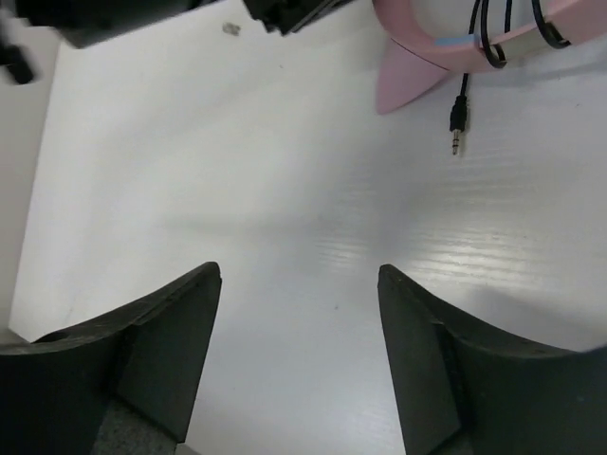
The estimated depth of the spot at (157, 342) from the camera is 9.2 centimetres.
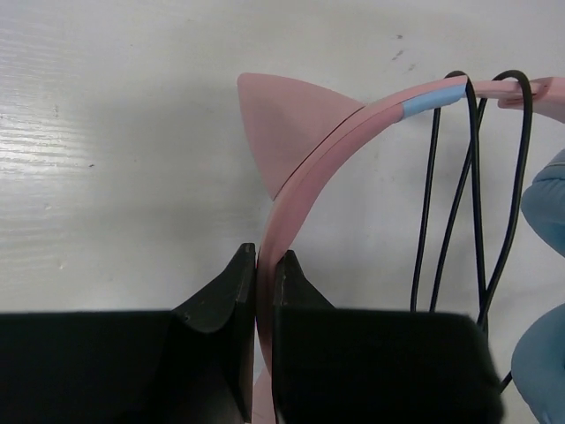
The estimated depth of the spot at (399, 71) from the camera is 23.3 centimetres.
